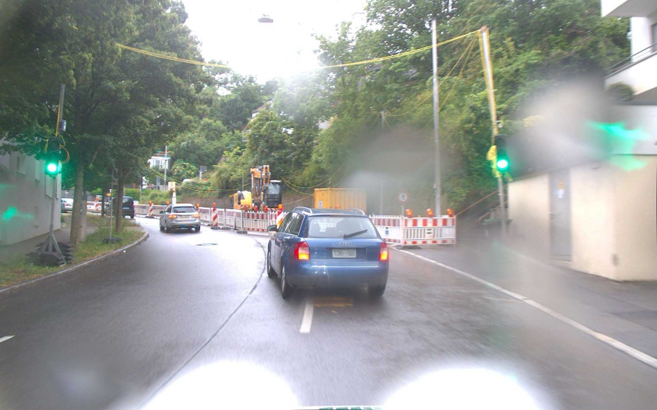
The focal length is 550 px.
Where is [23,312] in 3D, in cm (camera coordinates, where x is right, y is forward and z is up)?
(-476, 848, -163)

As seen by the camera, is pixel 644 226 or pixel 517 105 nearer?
pixel 644 226

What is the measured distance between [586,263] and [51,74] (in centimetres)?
1292

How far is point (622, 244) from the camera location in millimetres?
10847

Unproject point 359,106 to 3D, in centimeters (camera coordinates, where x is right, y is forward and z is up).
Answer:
(182, 4002, 660)

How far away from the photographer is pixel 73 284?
1150cm

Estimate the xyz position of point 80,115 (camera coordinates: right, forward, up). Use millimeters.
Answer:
(-7881, 17208, 2566)

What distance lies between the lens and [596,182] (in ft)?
37.9

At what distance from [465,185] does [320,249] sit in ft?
48.2

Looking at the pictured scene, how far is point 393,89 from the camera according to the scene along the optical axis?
33.0m

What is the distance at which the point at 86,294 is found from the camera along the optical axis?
10036 mm

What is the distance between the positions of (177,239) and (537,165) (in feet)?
51.5

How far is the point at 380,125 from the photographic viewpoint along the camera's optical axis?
30529 millimetres

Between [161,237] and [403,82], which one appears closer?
[161,237]

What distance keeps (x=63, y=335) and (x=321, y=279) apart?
340 cm

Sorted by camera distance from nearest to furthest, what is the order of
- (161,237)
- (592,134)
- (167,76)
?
(592,134) → (167,76) → (161,237)

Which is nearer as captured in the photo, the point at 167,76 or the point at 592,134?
the point at 592,134

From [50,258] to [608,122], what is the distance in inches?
518

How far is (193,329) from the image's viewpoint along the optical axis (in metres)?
6.83

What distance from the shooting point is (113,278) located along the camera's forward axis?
1197 centimetres

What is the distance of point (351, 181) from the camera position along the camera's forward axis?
3470 centimetres

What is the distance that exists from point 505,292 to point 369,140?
20.3 m

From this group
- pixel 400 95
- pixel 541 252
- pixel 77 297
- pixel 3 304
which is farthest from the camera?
pixel 400 95
